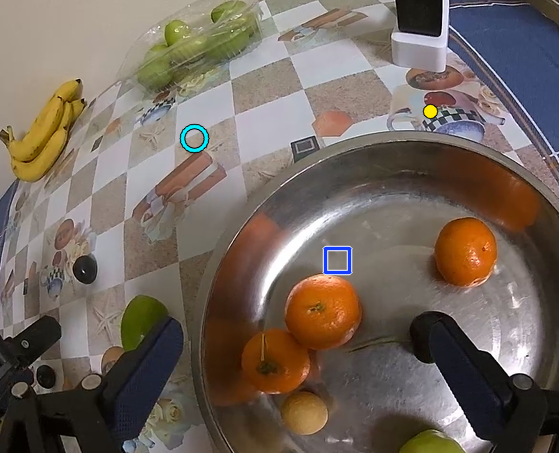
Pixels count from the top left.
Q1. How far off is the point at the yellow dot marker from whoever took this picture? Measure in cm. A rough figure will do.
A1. 19

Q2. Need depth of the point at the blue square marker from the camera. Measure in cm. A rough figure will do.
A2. 17

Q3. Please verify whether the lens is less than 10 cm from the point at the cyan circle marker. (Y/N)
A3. N

